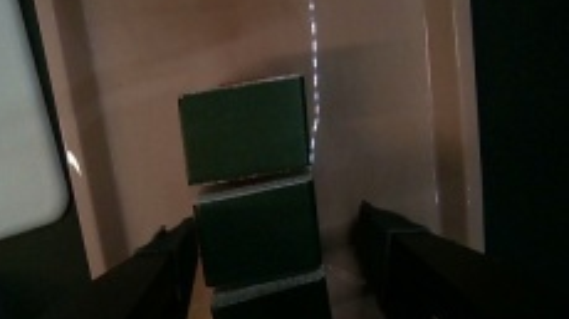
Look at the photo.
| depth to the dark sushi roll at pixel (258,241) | 4.9 inches. |
